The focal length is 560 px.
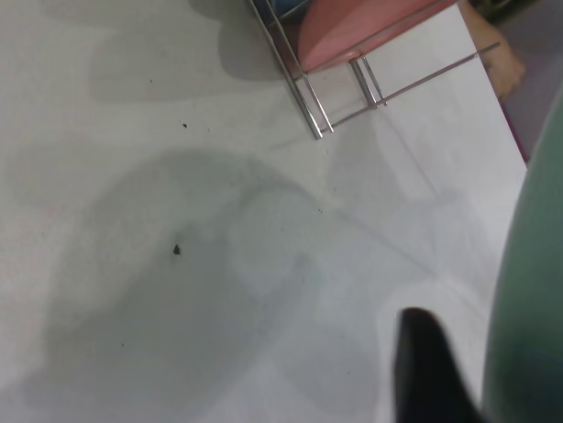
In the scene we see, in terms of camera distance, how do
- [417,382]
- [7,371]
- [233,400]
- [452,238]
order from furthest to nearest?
[452,238], [233,400], [7,371], [417,382]

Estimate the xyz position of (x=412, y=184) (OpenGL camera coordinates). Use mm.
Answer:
(101, 21, -436)

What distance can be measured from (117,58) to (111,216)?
0.07 m

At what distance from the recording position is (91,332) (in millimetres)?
209

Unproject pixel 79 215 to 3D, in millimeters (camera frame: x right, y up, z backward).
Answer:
(-78, -1, -218)

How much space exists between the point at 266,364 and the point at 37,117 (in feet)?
0.49

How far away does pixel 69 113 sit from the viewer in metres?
0.23

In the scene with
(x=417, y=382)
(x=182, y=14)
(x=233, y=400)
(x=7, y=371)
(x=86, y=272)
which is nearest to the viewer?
(x=417, y=382)

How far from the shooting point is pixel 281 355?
0.921 ft

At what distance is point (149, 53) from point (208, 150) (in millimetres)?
52

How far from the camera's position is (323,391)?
29.7 centimetres

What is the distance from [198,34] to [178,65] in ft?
0.09

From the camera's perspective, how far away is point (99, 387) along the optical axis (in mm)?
206

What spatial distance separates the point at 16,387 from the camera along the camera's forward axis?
0.19 metres

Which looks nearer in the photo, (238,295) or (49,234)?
(49,234)

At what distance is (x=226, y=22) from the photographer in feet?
1.03

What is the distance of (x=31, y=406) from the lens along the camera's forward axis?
18.8 cm

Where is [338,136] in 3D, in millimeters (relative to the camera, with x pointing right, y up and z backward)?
(38, 50, -372)

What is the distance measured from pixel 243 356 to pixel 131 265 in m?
0.07

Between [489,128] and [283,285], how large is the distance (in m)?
0.40

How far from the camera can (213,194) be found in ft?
0.90

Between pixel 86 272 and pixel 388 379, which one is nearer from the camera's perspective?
pixel 86 272

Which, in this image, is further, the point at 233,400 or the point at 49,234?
the point at 233,400
